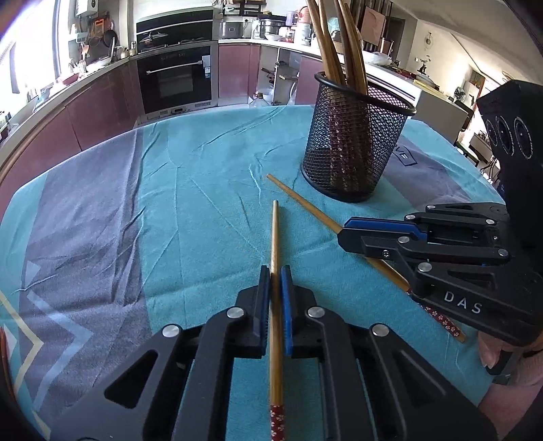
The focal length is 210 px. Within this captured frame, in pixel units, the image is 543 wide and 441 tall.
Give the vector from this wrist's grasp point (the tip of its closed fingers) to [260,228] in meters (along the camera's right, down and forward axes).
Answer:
(-0.009, -0.028, 0.023)

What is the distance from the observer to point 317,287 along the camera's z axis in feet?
0.418

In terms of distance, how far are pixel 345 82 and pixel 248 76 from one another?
7.532 ft

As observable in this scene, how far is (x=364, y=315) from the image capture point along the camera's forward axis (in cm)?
11.6

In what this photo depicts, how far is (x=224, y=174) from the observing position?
18.8cm

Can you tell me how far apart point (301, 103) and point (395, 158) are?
1.168 m

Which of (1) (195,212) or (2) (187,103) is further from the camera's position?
(2) (187,103)

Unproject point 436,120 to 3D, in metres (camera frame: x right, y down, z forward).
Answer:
(0.674, -0.407, 0.590)

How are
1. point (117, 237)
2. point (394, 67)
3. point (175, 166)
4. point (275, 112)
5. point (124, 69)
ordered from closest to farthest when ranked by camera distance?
point (117, 237) < point (175, 166) < point (275, 112) < point (394, 67) < point (124, 69)

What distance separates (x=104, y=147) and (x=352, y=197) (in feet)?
0.994

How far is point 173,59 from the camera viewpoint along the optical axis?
4.700ft

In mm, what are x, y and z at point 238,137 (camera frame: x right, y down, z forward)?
(-42, -95, 231)

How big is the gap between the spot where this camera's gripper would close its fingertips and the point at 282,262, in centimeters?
1.1

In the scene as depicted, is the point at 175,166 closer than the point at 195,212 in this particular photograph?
No

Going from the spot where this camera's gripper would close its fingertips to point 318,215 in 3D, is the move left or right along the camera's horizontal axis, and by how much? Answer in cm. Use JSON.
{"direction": "right", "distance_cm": 3.6}

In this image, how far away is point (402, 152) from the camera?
0.260 metres

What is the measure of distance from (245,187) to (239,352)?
0.454 ft

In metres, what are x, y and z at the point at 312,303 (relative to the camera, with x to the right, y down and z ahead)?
(0.018, 0.040, 0.092)

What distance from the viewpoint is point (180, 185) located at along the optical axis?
0.568ft

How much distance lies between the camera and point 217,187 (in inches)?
6.94

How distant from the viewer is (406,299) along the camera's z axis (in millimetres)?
123

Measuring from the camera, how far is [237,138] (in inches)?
9.05

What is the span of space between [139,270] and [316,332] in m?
0.118

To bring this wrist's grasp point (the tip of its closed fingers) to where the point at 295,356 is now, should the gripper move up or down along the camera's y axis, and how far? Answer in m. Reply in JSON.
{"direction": "down", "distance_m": 0.018}

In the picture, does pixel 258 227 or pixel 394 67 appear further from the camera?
pixel 394 67

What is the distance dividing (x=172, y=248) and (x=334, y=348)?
0.121m

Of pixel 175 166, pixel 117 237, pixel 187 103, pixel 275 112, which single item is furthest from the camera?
pixel 187 103
